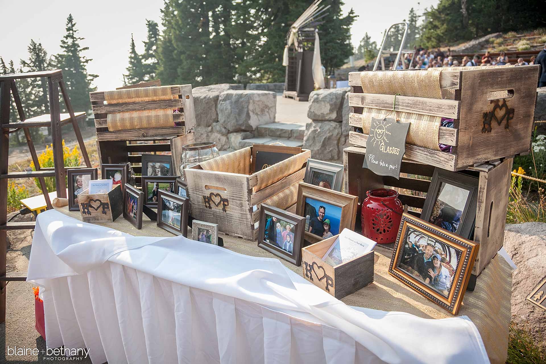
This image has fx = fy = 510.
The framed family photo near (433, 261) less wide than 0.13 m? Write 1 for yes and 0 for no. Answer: 0
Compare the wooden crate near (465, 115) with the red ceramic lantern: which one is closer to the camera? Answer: the wooden crate
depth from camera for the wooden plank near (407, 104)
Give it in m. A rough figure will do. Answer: roughly 1.5 m
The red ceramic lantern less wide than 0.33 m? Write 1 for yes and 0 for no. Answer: 1
